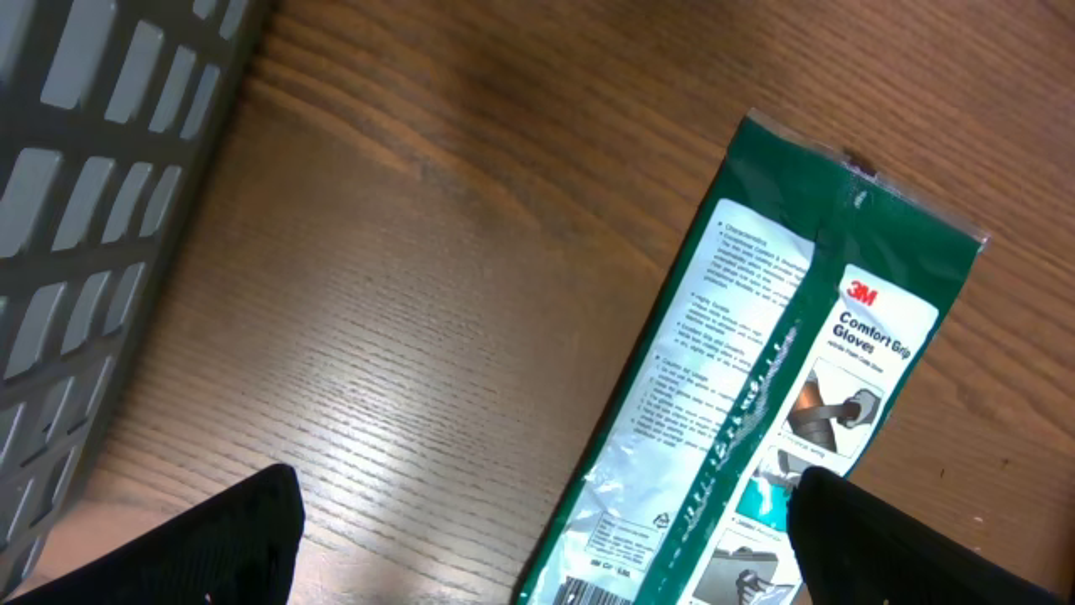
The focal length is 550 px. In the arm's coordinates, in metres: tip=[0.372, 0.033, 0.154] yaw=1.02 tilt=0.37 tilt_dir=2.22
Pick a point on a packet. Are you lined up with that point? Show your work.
Packet: pixel (815, 279)
Going straight down, the gripper lands at: (490, 337)
Offset right in the picture ≈ 0.154 m
Offset up in the picture ≈ 0.029 m
Picture right, in the arm's axes = (cos(yaw), sin(yaw)) = (cos(1.02), sin(1.02)) = (0.523, 0.852)
Picture up, in the arm's axes = (-sin(yaw), cos(yaw)) = (-0.852, 0.523)
Move = offset right × picture right + offset up × picture up = 0.154 × (0.523, 0.852) + 0.029 × (-0.852, 0.523) = (0.056, 0.146) m
New position = tip + move = (0.372, 0.033) + (0.056, 0.146) = (0.428, 0.179) m
Length of the move = √(0.056² + 0.146²) = 0.156 m
Lined up (within 0.02 m)? 0.156 ≥ 0.02, so no
